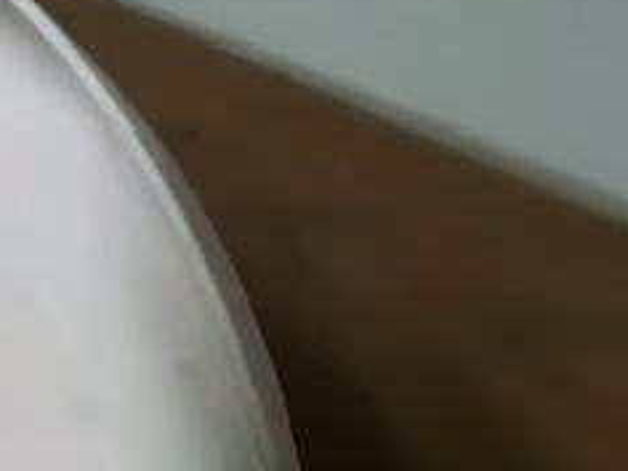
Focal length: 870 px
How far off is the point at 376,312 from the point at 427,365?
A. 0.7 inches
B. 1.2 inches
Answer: B
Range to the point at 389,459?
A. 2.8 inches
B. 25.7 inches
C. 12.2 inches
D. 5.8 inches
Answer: C
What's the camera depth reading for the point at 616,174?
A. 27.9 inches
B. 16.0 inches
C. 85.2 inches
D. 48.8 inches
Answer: B
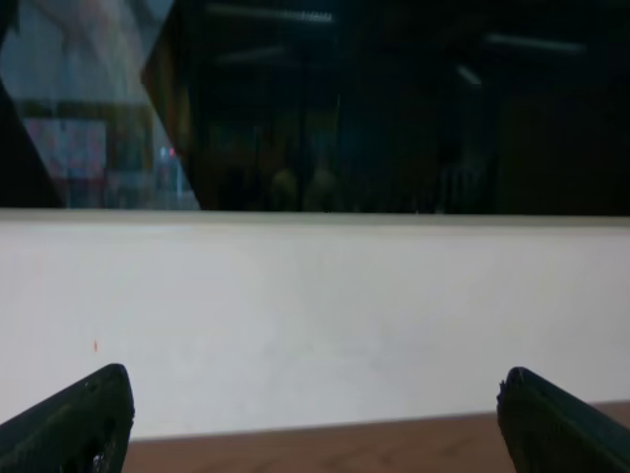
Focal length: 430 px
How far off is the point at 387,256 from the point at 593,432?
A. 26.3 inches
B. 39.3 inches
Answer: A
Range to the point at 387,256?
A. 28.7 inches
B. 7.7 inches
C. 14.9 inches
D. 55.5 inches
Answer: A
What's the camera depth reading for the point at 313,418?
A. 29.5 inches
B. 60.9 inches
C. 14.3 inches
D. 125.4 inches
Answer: A
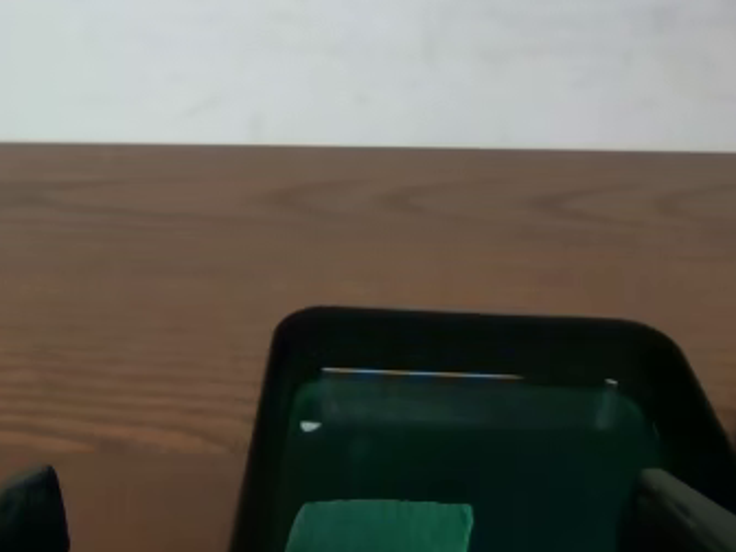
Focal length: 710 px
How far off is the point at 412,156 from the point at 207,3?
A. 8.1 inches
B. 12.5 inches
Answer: A
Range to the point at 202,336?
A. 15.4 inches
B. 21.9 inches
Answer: A
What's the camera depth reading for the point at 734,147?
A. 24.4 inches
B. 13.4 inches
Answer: A
